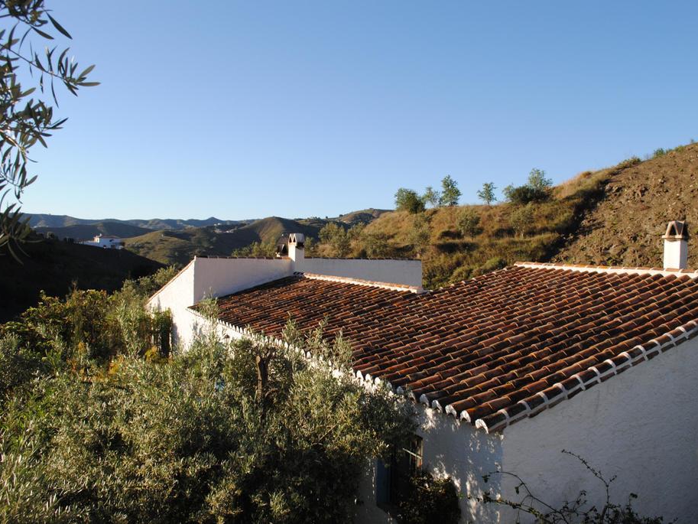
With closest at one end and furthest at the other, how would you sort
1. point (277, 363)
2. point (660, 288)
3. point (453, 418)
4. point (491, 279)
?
point (453, 418) → point (277, 363) → point (660, 288) → point (491, 279)

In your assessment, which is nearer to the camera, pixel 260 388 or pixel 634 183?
pixel 260 388

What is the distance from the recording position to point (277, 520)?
4.94 meters

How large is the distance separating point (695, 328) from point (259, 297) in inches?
409

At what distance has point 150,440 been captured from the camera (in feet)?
16.4

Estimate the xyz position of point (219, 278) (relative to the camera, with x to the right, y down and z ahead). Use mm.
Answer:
(-3942, 490, 15788)

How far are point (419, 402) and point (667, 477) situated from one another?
11.6 ft

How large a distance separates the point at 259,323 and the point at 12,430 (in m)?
5.50

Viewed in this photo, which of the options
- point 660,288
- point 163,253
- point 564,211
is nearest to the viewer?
point 660,288

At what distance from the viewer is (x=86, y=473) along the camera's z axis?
16.0ft

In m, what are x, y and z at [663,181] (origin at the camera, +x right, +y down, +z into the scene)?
(26.07, -6.66, 43.06)

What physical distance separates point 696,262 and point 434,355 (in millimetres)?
29470

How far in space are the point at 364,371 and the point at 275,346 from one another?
1561mm

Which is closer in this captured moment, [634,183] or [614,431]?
[614,431]

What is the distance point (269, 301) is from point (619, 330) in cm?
864

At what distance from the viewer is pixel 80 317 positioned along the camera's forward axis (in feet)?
52.0

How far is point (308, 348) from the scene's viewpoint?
8.10m

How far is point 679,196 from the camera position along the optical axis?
39.4m

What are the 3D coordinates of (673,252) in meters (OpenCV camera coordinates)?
(6.37, -0.18, 10.19)

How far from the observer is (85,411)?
5.68m

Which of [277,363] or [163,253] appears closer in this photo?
[277,363]

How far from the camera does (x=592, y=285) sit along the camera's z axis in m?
10.1

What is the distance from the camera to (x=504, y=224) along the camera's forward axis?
140 ft
